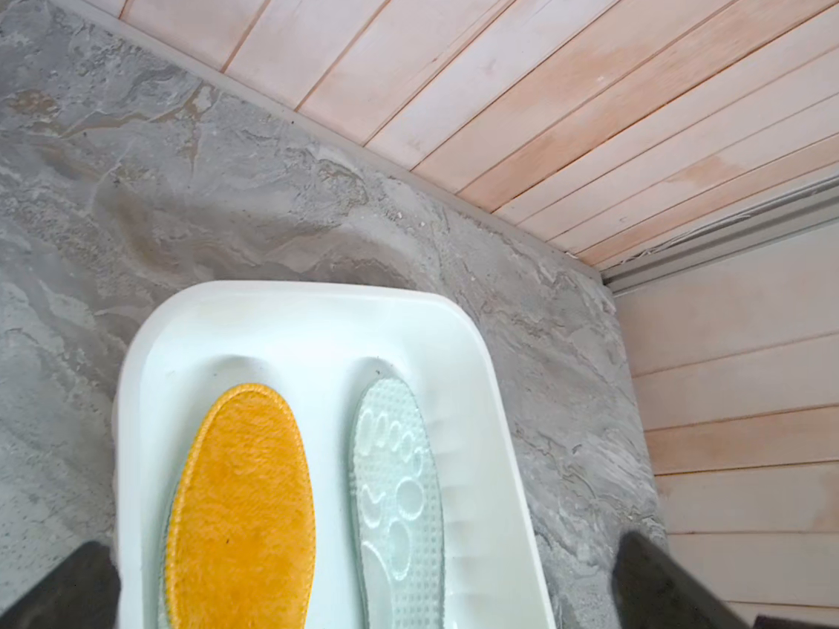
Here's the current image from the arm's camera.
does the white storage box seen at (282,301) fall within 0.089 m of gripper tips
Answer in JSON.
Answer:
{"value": false}
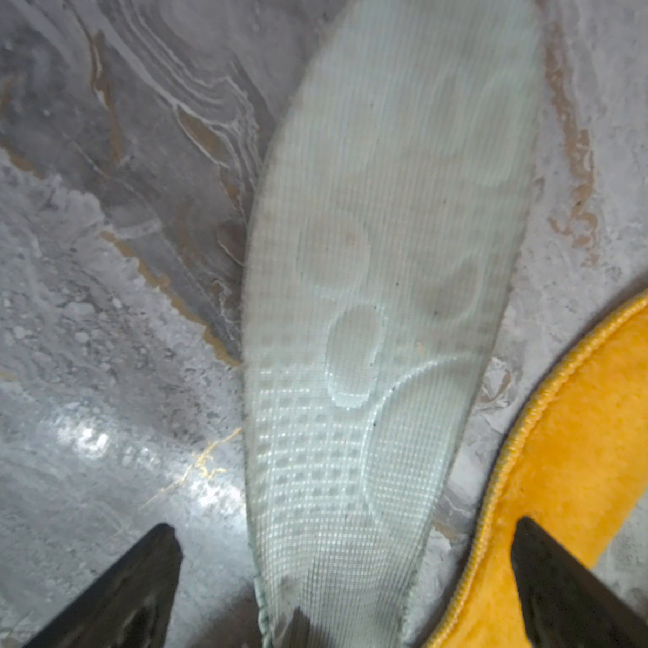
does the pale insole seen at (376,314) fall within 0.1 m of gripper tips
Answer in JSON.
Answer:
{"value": true}
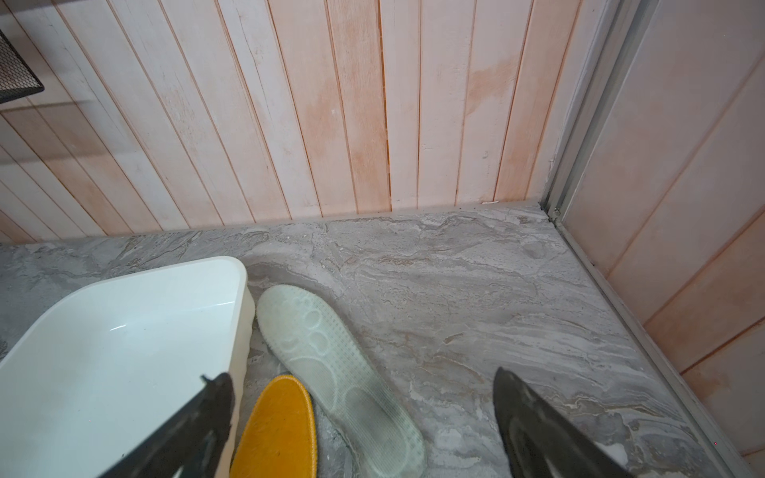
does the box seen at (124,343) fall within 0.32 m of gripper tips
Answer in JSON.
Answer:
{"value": false}
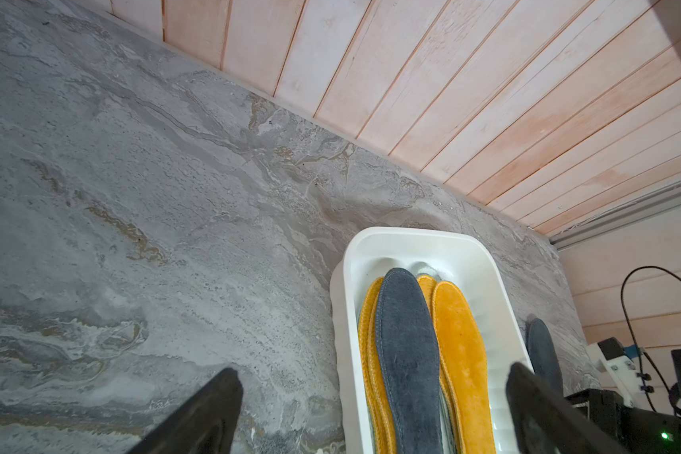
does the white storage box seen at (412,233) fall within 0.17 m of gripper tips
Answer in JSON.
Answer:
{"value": false}
